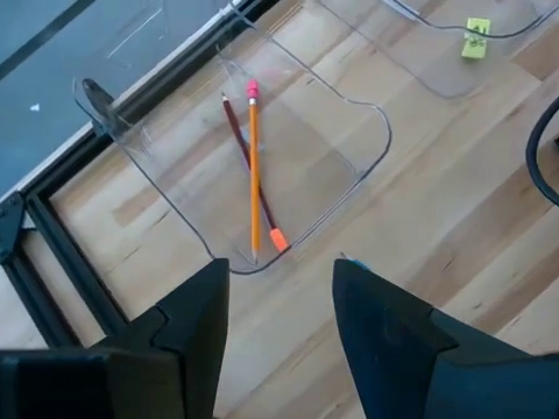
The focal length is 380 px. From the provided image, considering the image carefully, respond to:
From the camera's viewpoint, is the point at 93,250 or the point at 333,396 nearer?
the point at 333,396

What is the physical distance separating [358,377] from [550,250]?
0.347 m

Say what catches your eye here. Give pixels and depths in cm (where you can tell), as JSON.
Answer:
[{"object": "orange pencil", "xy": [255, 175], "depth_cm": 39.3}, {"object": "clear plastic bin", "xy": [373, 116]}]

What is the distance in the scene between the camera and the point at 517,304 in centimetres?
34.5

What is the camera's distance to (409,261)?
0.365 meters

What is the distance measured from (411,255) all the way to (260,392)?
0.631 ft

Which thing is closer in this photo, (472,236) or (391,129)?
(472,236)

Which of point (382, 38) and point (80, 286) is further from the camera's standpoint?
point (382, 38)

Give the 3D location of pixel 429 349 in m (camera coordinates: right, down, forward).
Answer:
(0.024, 0.023, 0.062)

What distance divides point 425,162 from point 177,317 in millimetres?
365

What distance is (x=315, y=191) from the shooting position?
1.287 feet

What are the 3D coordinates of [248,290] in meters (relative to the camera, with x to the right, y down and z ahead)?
(-0.031, 0.081, 0.374)

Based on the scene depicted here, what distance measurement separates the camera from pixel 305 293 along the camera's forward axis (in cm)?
36.8

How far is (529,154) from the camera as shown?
0.377 metres

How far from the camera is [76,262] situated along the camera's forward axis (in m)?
0.387

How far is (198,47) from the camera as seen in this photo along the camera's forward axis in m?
0.440

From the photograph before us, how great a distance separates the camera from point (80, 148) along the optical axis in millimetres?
420

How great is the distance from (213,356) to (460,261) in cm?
33.5
